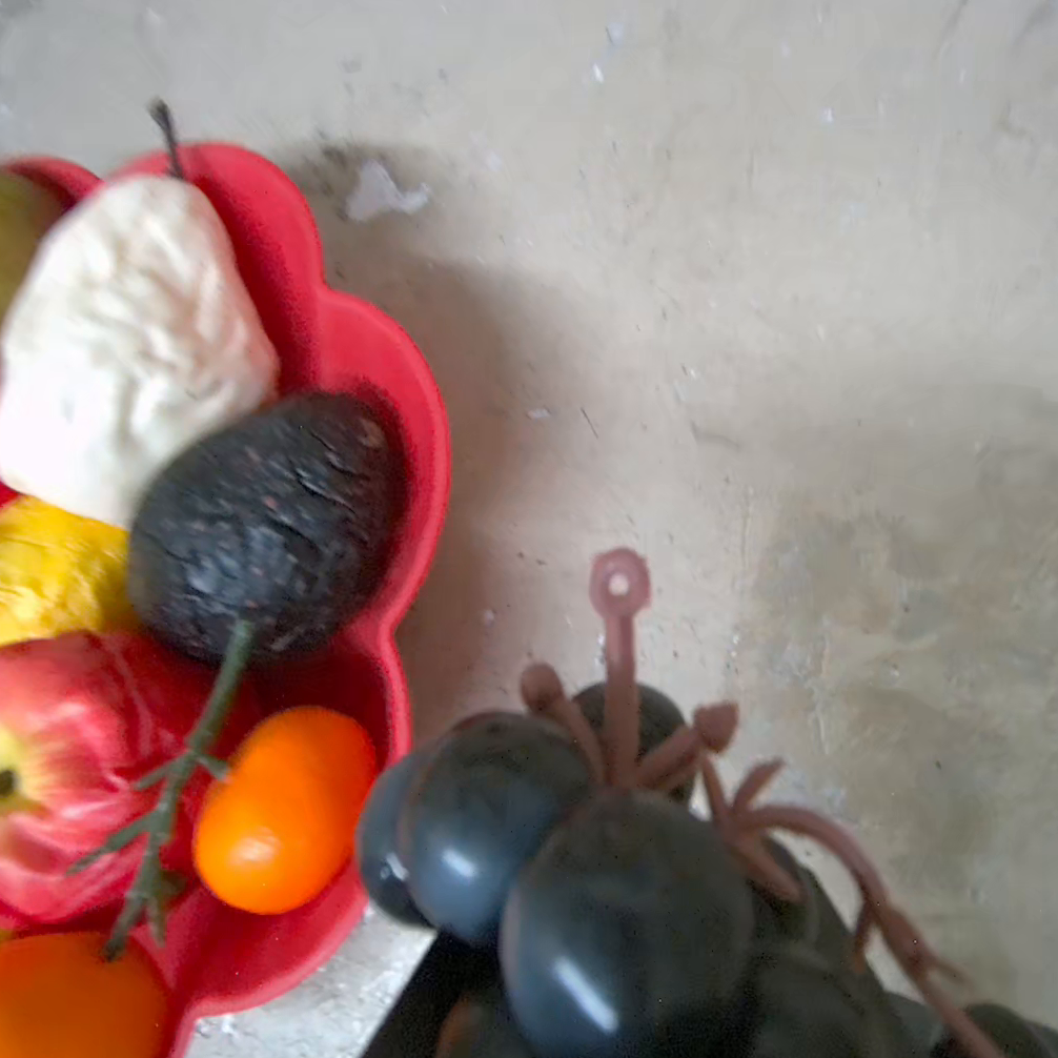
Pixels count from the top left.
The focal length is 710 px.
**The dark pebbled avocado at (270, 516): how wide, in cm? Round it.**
7 cm

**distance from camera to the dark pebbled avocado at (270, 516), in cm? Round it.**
17 cm

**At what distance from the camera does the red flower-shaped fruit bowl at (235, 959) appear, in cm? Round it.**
17 cm

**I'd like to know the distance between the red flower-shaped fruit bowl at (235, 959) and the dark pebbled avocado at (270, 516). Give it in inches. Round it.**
4 in

